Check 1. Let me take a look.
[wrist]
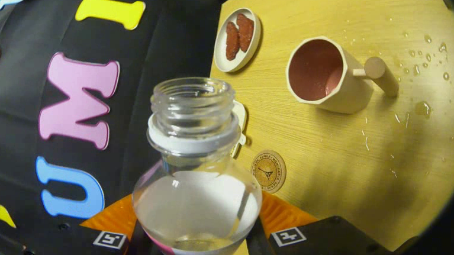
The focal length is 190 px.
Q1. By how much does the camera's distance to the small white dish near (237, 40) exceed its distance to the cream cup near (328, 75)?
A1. 0.274m

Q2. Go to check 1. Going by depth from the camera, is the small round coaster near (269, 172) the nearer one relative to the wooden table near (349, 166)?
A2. no

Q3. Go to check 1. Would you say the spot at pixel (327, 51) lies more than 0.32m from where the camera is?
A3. no

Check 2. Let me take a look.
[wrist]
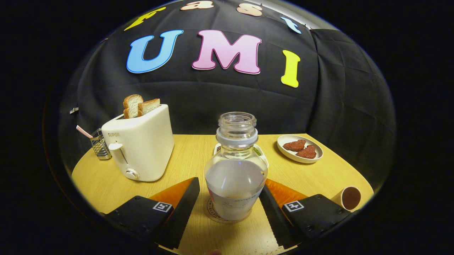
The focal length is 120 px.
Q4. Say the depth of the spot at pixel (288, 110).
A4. 0.688m

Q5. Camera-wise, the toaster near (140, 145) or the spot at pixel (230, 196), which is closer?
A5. the spot at pixel (230, 196)

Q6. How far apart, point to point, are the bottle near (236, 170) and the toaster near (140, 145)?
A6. 0.186m

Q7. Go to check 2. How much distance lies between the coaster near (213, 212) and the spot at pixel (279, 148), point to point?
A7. 0.327m

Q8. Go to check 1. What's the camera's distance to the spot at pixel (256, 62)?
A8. 0.466m

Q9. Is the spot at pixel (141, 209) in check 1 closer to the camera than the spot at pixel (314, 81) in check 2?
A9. yes

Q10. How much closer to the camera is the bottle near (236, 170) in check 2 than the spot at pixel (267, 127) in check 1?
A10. 0.313m

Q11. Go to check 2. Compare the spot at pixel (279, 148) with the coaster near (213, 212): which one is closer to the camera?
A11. the coaster near (213, 212)

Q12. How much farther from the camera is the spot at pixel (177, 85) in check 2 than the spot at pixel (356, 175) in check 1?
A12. 0.252m

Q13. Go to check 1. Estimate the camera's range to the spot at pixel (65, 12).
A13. 0.450m

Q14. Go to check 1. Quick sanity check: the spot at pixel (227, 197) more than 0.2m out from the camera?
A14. no

